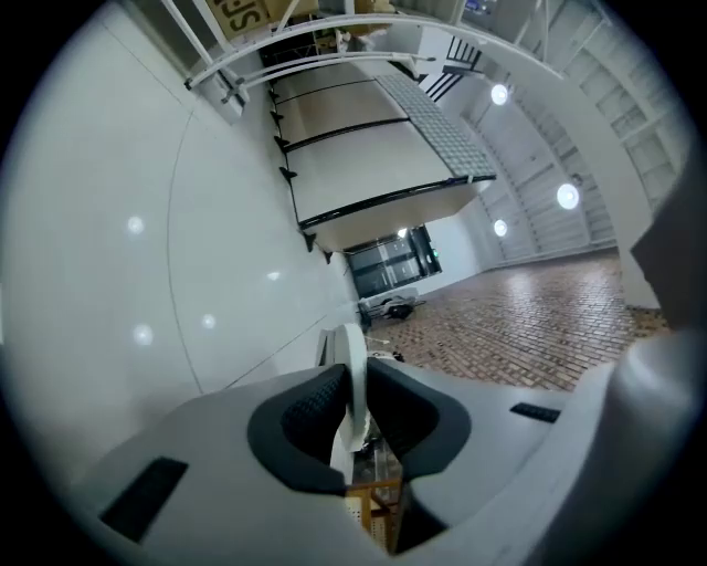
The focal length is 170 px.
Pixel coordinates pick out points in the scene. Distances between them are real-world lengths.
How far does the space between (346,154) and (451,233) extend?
564.2 cm

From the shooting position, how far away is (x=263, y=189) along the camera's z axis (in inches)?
29.93

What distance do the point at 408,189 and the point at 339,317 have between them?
1325mm

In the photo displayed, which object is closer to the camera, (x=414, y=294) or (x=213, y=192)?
(x=213, y=192)

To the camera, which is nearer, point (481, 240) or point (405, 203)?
point (405, 203)

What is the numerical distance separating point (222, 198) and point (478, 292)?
4.251 meters

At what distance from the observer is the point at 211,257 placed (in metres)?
0.347

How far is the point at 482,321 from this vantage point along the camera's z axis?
1.854 m

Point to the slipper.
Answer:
(351, 380)

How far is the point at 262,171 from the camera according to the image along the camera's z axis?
79.1 cm

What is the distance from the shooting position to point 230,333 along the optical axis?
33.9 cm

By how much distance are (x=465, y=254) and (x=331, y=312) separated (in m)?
5.987

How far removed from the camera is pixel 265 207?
2.450 ft

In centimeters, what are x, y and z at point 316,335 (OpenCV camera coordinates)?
(-21.9, 32.1, 90.1)

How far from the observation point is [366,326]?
3.677 meters

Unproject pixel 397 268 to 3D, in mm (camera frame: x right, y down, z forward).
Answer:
(1484, -389, 5766)

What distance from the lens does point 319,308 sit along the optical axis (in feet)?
3.698

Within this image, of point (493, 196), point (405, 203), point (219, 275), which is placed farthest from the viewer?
point (493, 196)
